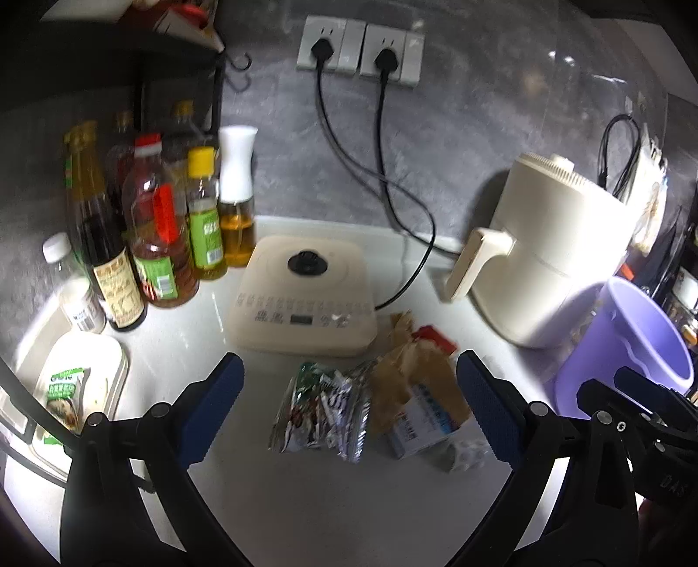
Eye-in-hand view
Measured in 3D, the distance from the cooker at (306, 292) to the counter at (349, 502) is 0.241m.
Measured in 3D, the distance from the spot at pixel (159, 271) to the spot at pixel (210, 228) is 0.092m.
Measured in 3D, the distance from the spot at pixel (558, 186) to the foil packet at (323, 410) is 0.345m.
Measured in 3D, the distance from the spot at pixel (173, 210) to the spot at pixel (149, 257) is 0.063m.
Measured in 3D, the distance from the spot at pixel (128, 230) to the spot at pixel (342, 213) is 0.329m.
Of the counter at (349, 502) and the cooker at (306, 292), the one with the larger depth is the cooker.
